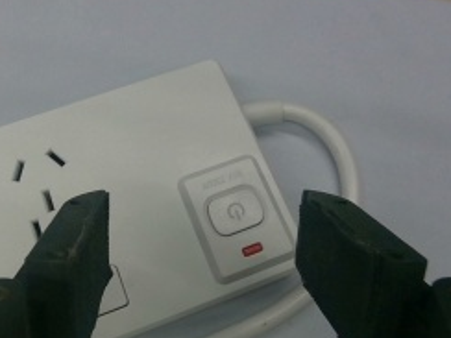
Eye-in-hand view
I need the width of the power button at <235, 209>. Measure in cm. Tell me briefly.
Approximately 1.7 centimetres.
What depth does the camera see the power button at <235, 209> at, in cm? Tell me briefly.
I'd say 13.4 centimetres.
How far from the camera would you say the small red light is, in cm? Tell me briefly.
Approximately 13.1 centimetres.
